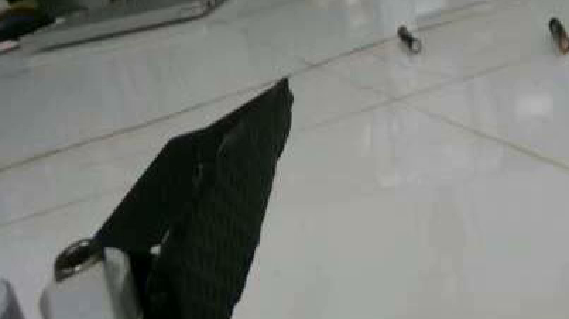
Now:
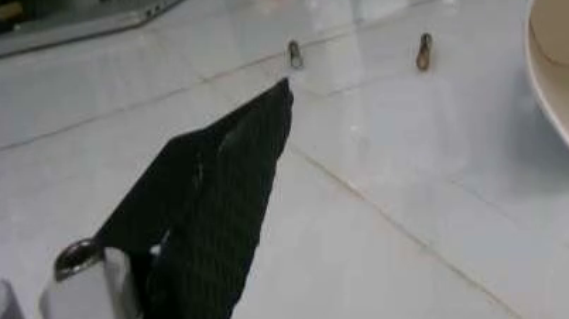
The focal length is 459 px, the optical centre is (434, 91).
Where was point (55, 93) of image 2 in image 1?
[141, 81]
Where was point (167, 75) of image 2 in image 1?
[261, 62]
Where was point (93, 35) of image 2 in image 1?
[152, 26]
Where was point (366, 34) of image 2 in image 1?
[471, 21]
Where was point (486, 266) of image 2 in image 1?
out of view
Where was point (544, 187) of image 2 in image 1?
out of view
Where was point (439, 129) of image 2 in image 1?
out of view
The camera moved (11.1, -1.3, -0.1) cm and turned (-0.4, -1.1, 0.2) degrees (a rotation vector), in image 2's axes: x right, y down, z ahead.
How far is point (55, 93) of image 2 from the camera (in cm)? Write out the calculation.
Match in image 1: (141, 81)
Lens distortion: small
With the camera's turn undone = (141, 81) rotated by (0.4, 1.1, -0.2) degrees = (153, 79)
Shift in x = 153 - 55 = 98 px
Pixels from centre = 153 - 434 = -281 px
Depth = (focal length * move right - pixels from centre * move ahead) / shift = (459 * 11.1 - (-281) * (-0.1)) / 98 = (5094.9 - 28.1) / 98 = 5066.8 / 98 = 51.7 cm
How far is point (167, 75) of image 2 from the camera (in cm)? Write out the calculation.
Match in image 1: (261, 62)
Lens distortion: small, but non-square pixels can throw off triangulation
Estimated depth: about 47.9 cm
